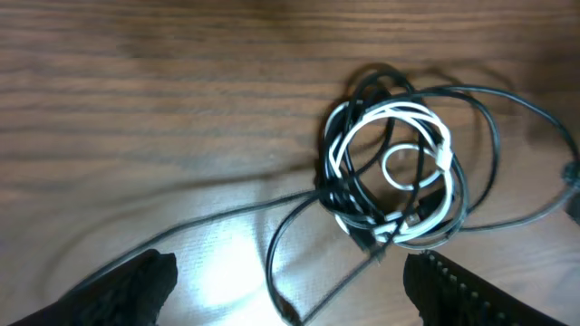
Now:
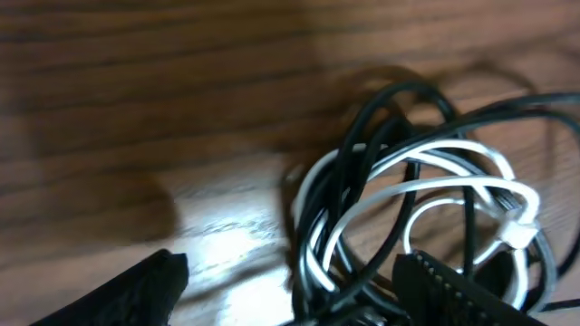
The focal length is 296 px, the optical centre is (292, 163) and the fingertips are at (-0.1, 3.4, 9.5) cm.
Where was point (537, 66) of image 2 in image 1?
[468, 75]
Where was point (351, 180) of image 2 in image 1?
[354, 119]
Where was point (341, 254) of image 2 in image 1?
[346, 162]
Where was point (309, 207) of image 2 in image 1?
[332, 131]
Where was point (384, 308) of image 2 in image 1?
[362, 199]
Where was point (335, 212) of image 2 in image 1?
[345, 134]
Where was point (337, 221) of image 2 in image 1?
[346, 135]
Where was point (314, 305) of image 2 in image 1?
[330, 183]
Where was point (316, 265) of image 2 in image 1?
[333, 161]
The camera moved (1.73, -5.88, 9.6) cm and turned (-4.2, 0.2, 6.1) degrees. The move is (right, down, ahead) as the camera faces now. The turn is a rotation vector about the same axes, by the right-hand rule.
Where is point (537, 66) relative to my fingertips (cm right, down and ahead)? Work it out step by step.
In image 1: (468, 75)
Lens distortion: small
Corrected for the turn = (468, 75) rotated by (4.2, -0.2, -6.1) degrees = (460, 32)
Shift in x = 460 - 537 = -77 px
Pixels from centre = 460 - 292 = 168 px
Depth = (focal length · move right - pixels from centre · move ahead) / shift = (296 · 1.73 - 168 · 9.6) / (-77) = (512.08 - 1612.8) / (-77) = -1100.72 / (-77) = 14.3 cm
Right of the camera ≈ 12.1 cm
Down from the camera ≈ -4.8 cm
From the fingertips = (right, down, depth) - fingertips = (12.1, -4.8, 14.3) - (-0.1, 3.4, 9.5) = (12.2, -8.2, 4.8) cm
If I closed now, would that point be between the fingertips? no
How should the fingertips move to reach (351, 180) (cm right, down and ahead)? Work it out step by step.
In image 1: (354, 119)
Lens distortion: small
Corrected for the turn = (354, 119) rotated by (4.2, -0.2, -6.1) degrees = (348, 90)
Shift in y = 90 - 180 = -90 px
Pixels from centre = 90 - 163 = -73 px
Depth = (focal length · move down - pixels from centre · move ahead) / shift = (296 · (-5.88) - (-73) · 9.6) / (-90) = (-1740.48 - (-700.8)) / (-90) = -1039.68 / (-90) = 11.6 cm
Right of the camera = (x - centre x) · depth / focal length = (351 - 292) · 11.6 / 296 = 2.3 cm
Down from the camera = (y - centre y) · depth / focal length = (180 - 163) · 11.6 / 296 = 0.7 cm
From the fingertips = (right, down, depth) - fingertips = (2.3, 0.7, 11.6) - (-0.1, 3.4, 9.5) = (2.4, -2.7, 2.1) cm
If I closed now, would that point be between the fingertips? no
